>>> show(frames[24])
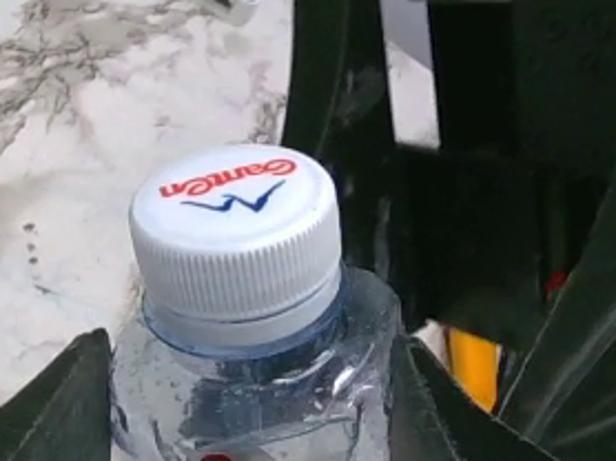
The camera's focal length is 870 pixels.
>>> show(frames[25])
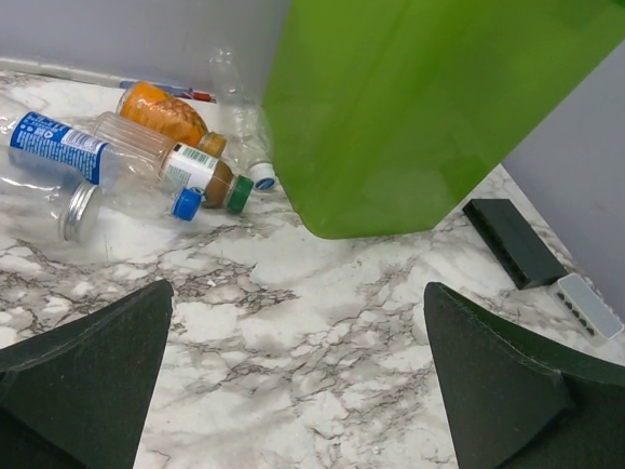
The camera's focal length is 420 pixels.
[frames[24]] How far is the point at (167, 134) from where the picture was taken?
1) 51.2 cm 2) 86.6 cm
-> 1
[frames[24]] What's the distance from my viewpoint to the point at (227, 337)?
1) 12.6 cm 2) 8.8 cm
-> 1
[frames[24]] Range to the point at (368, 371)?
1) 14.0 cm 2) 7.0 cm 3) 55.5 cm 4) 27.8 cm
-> 1
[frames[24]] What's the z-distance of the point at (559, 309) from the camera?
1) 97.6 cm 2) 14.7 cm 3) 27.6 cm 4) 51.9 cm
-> 2
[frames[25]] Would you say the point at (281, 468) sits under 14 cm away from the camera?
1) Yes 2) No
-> 2
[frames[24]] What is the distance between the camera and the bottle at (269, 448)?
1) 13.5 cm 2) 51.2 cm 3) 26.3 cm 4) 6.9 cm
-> 1
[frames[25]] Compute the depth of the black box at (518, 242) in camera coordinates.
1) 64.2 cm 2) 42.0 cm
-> 1
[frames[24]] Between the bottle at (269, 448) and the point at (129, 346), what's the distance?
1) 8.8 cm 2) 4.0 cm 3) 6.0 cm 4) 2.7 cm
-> 4
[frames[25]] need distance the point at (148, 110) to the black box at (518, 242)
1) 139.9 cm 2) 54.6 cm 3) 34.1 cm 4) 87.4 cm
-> 2
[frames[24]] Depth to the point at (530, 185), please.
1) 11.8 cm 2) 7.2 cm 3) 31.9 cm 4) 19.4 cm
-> 4
